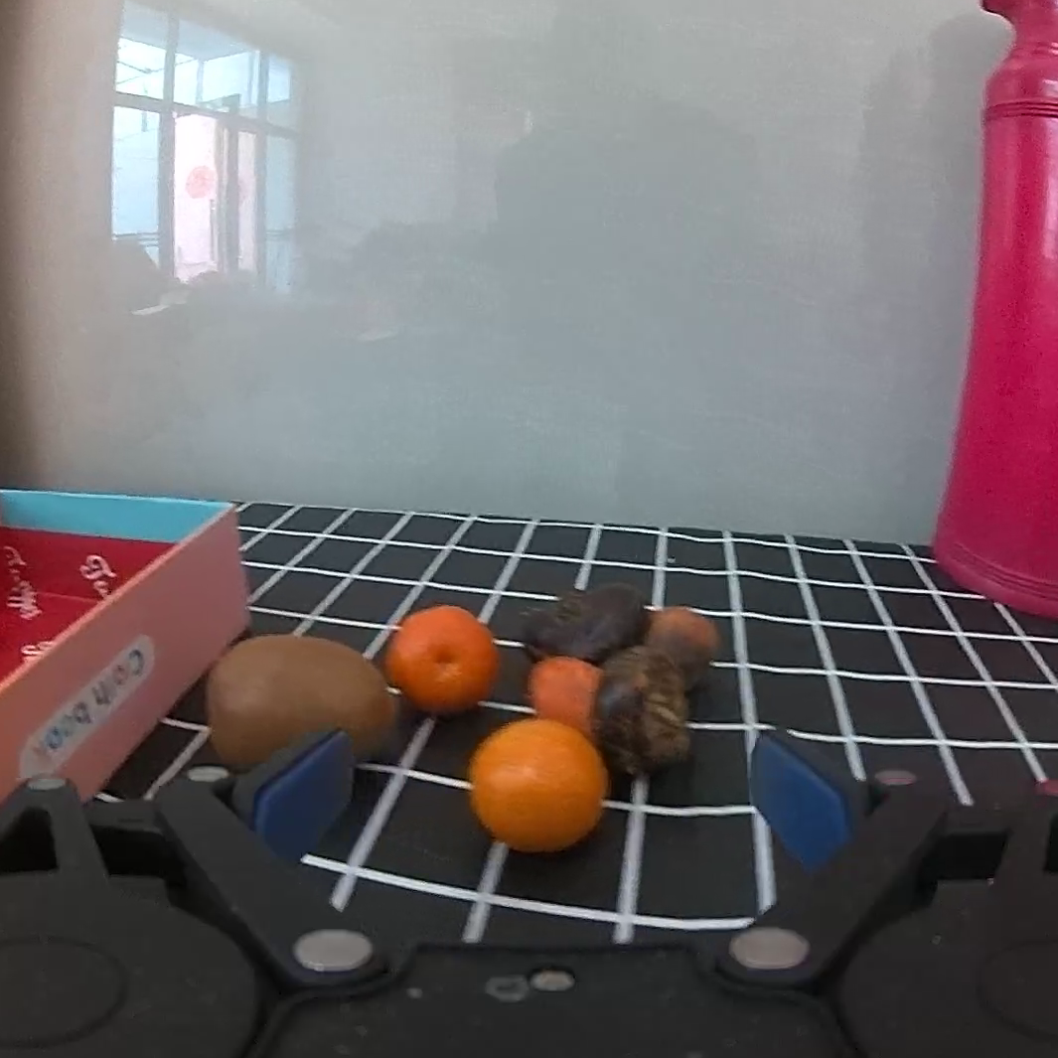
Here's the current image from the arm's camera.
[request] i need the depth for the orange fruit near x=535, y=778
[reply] about 192 mm
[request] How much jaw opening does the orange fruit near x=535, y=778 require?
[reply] about 38 mm
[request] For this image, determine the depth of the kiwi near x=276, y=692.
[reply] about 209 mm
